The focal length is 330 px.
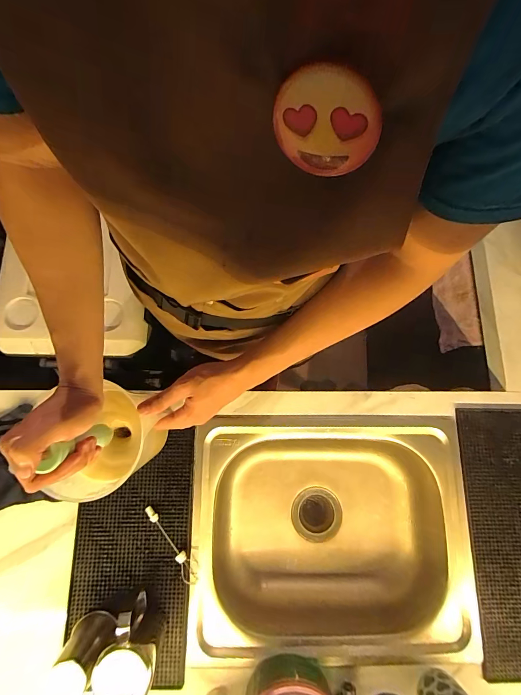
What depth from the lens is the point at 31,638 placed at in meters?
0.513

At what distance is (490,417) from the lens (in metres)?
0.631

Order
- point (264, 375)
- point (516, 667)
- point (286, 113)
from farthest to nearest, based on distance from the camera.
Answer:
point (516, 667) > point (264, 375) > point (286, 113)

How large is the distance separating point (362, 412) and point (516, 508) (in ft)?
1.028

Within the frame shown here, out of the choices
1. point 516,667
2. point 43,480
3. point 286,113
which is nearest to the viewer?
point 286,113

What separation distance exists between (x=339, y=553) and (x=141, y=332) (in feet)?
2.052

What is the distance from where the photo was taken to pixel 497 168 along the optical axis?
206 mm

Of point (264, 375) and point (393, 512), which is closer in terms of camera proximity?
point (264, 375)

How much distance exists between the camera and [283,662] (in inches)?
20.94

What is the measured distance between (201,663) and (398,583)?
14.80 inches

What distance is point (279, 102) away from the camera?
0.170 metres

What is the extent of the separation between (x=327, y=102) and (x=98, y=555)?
69.2 cm

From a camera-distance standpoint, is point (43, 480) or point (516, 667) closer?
point (43, 480)

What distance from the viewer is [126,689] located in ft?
1.411

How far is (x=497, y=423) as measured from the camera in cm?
62.6

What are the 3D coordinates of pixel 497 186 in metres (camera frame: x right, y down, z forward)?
(0.158, -0.107, 0.218)

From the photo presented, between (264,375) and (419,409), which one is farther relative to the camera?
(419,409)

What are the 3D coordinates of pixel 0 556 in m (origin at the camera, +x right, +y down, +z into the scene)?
(-0.426, 0.343, 0.538)

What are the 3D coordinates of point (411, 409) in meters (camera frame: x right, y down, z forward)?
(0.291, 0.119, 0.631)

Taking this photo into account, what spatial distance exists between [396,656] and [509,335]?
0.617m

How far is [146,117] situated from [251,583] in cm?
75.0

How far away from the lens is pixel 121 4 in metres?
0.174

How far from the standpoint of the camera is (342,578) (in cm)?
65.7
